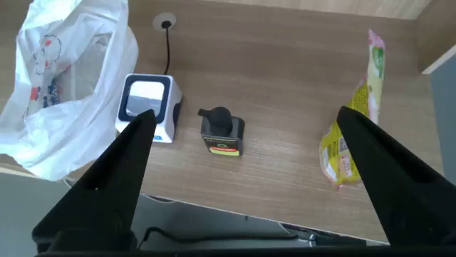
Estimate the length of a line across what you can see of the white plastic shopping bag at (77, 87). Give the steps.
True size ≈ 21.4 cm
Edge pixels: (15, 74), (120, 96)
Apparent size = sqrt((120 - 15)^2 + (96 - 74)^2) = 107 px
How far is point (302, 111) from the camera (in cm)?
47.1
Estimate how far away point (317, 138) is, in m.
0.45
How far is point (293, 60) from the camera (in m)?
0.51
